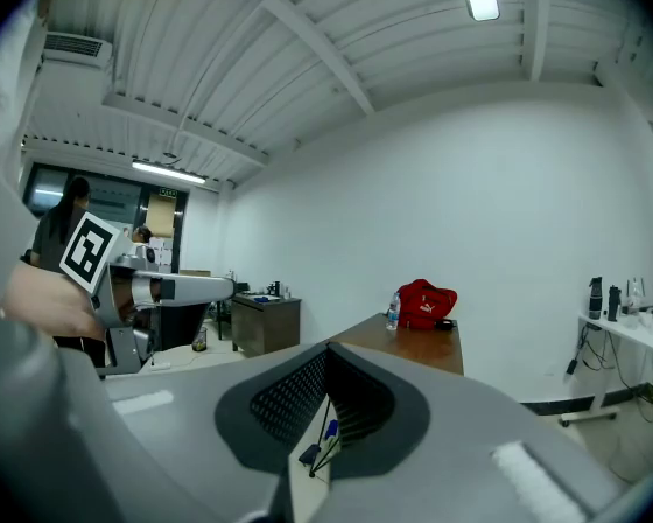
Operator: Please compare point 405,328 and point 266,221 and say which is nearer to the camera.
Robot: Closer: point 405,328
Operator: Please compare point 278,239 and point 409,299 and say which is nearer to the camera.
Robot: Closer: point 409,299
Operator: Please compare point 402,332 and point 198,249 and say which is nearer to the camera.
Robot: Closer: point 402,332
Operator: How much distance separates the camera from point 416,297 in inches?
Robot: 40.8 in from the camera.
Operator: In the actual world, point 416,297 is how far from point 198,249 in inches?
Robot: Straight line: 153.4 in.
